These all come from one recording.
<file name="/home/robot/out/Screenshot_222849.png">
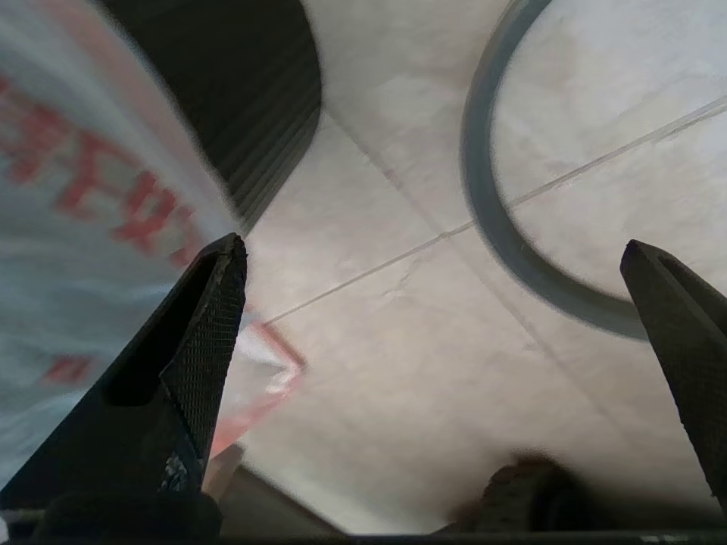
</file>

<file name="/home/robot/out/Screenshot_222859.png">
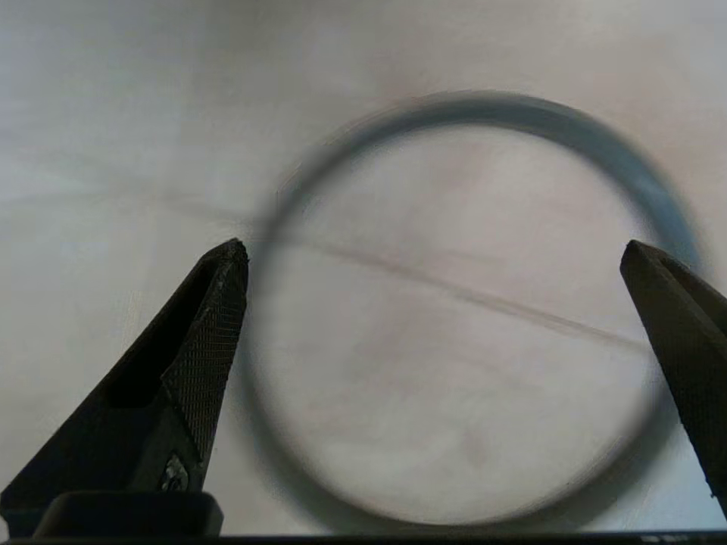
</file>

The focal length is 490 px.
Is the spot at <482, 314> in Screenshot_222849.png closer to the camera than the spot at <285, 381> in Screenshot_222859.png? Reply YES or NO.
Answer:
NO.
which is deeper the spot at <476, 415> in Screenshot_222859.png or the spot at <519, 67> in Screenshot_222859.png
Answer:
The spot at <476, 415> in Screenshot_222859.png.
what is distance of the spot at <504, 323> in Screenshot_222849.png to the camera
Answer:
37.7 centimeters.
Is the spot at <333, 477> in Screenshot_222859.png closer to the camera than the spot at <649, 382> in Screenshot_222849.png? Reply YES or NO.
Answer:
YES.
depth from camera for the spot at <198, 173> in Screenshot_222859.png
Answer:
24.3 centimeters.
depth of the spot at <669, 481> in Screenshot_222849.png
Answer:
43.5 centimeters.
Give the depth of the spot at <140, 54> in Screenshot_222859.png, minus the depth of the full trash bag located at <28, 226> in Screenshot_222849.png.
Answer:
7.0 centimeters.
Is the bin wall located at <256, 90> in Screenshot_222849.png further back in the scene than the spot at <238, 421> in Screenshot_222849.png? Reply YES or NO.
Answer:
NO.
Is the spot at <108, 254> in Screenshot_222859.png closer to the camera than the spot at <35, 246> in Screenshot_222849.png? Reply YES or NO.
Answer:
NO.
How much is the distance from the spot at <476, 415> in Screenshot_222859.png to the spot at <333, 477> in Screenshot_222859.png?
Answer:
8.9 centimeters.
